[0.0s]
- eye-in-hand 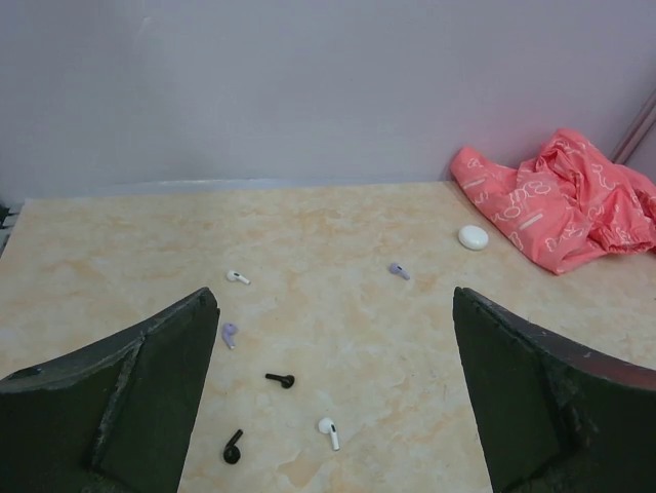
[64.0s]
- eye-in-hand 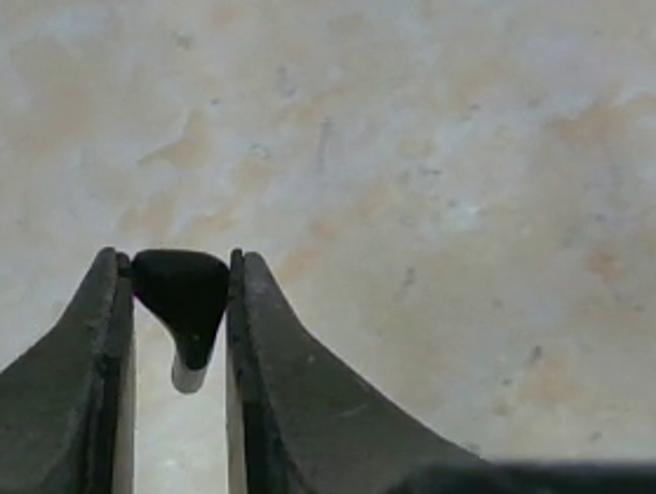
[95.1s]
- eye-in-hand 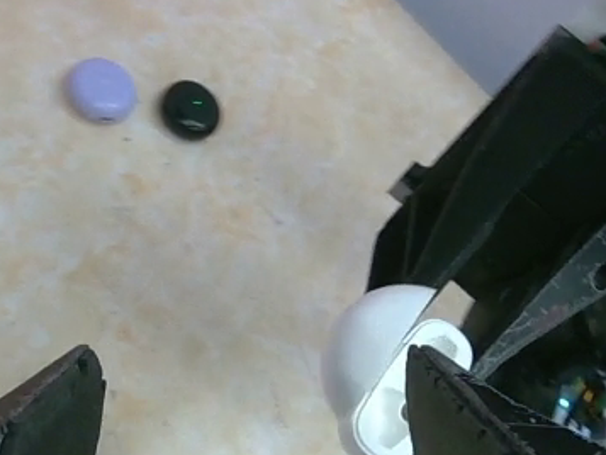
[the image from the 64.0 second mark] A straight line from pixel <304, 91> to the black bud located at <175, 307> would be 18.9 centimeters long.
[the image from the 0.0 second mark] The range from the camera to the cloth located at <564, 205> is 65.4 centimeters.
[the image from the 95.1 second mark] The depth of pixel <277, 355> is 47.2 centimeters.
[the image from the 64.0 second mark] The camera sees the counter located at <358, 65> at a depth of 32.0 centimeters.
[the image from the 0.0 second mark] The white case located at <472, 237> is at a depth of 65.3 centimeters.
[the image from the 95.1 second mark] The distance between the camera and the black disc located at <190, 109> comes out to 50.5 centimeters.
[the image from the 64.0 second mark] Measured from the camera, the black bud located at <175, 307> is 13.9 centimeters away.
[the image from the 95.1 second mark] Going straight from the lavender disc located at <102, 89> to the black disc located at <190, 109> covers 6.8 centimeters.
